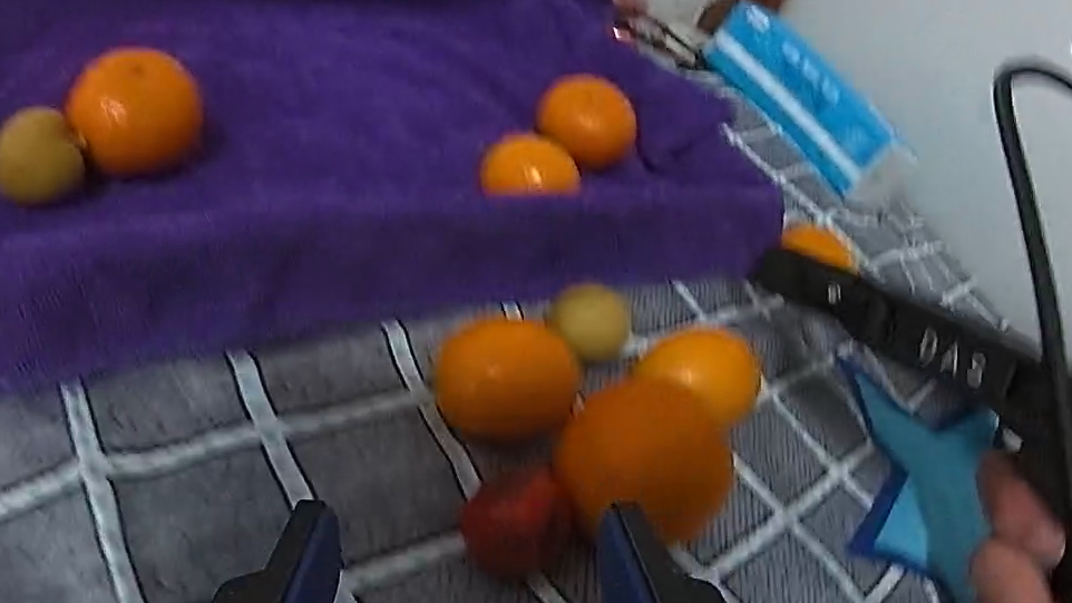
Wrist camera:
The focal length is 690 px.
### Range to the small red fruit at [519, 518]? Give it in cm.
It's about 14 centimeters away.

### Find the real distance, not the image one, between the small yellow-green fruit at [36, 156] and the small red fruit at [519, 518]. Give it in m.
Roughly 0.15 meters.

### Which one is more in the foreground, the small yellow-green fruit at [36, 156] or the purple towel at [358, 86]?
Should be the small yellow-green fruit.

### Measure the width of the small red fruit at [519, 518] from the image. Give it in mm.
About 24 millimeters.

